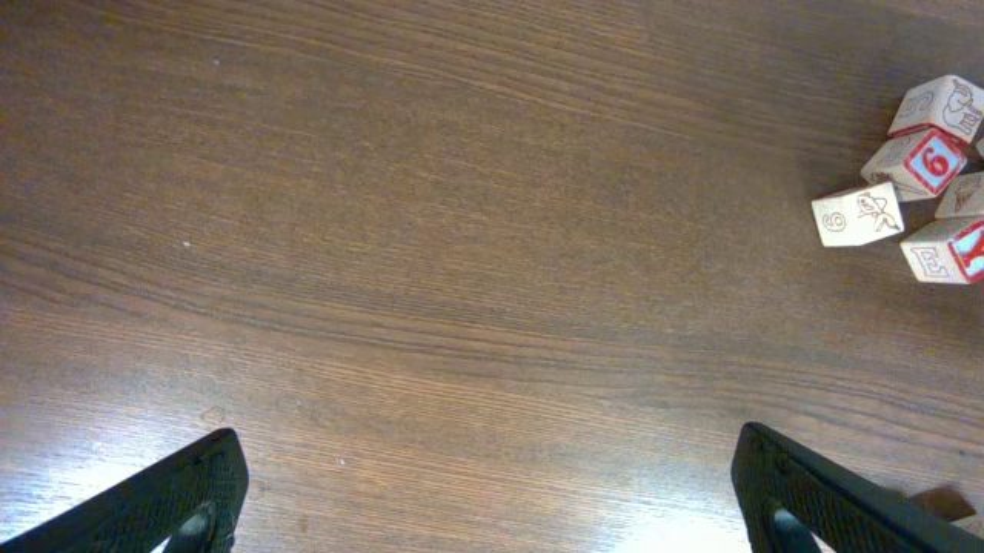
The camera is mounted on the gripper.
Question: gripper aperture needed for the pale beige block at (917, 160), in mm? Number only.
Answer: 42

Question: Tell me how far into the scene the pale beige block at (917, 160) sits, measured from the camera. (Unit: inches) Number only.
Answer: 11.4

